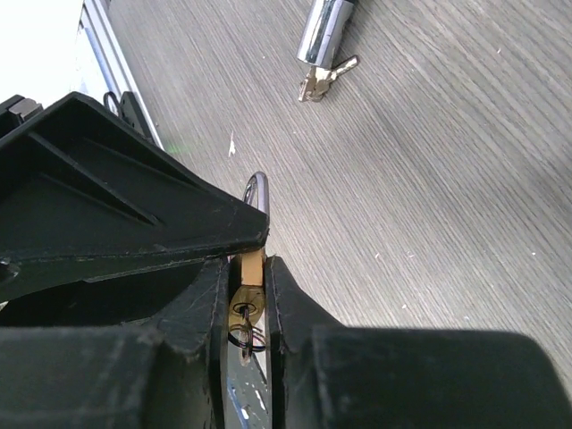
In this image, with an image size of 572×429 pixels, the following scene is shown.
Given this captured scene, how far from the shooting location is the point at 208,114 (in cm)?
36.7

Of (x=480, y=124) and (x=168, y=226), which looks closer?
(x=168, y=226)

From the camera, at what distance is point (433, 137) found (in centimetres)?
21.6

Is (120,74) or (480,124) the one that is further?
(120,74)

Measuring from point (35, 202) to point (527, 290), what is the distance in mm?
212

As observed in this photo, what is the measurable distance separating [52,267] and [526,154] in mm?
199

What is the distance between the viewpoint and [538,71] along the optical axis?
17.8cm

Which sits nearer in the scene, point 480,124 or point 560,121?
point 560,121

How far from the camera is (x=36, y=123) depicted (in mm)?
112

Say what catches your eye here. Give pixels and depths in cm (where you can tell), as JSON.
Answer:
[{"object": "chrome cylinder lock", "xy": [322, 31], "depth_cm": 23.5}, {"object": "small key", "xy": [247, 323]}]

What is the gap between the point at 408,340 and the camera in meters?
0.035

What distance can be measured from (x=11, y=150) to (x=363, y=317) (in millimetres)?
225

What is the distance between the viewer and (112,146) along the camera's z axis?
13.2 cm

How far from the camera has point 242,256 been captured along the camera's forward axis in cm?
13.2

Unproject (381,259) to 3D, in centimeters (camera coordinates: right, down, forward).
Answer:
(6.0, 2.9, 24.9)

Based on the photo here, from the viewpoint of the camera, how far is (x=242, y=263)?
12.7 centimetres

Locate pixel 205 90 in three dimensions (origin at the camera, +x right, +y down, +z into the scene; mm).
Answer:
(-78, -119, 367)

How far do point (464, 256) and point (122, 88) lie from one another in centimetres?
47.0
